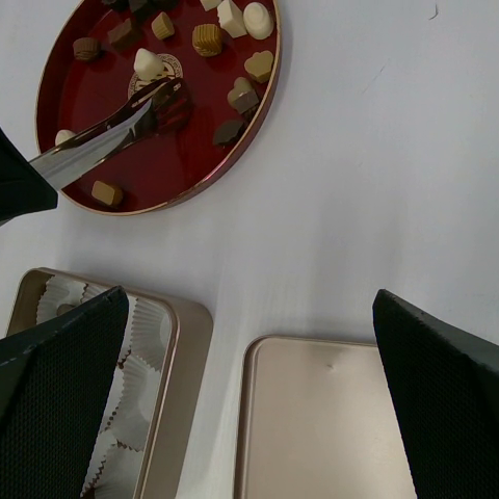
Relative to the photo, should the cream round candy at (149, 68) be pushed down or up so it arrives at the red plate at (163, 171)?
down
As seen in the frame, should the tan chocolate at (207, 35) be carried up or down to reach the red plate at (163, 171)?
down
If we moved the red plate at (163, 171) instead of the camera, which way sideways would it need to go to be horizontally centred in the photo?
right
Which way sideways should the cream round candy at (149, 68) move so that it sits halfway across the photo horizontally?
right
